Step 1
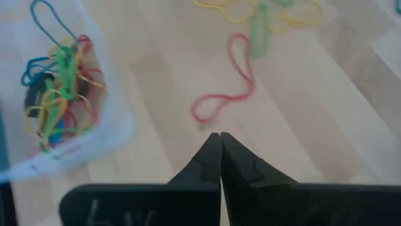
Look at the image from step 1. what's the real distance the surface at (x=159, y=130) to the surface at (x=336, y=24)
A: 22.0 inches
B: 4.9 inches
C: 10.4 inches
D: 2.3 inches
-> C
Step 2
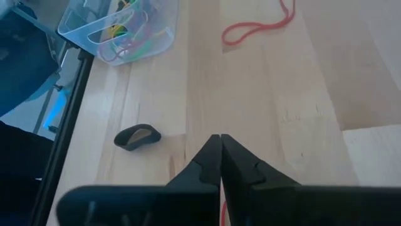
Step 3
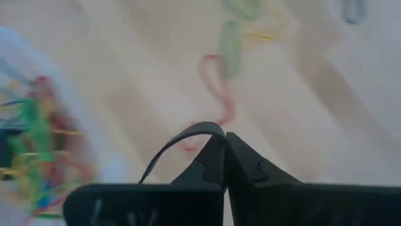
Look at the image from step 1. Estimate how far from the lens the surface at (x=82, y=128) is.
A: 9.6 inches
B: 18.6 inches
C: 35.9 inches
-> A
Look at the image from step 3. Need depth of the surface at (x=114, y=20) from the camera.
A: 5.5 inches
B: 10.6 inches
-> B
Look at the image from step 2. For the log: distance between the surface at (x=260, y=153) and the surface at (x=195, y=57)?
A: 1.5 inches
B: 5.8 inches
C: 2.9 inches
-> B
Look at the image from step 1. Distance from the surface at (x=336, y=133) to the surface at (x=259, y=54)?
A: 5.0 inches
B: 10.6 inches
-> A
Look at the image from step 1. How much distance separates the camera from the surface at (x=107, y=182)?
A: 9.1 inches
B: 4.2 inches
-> A
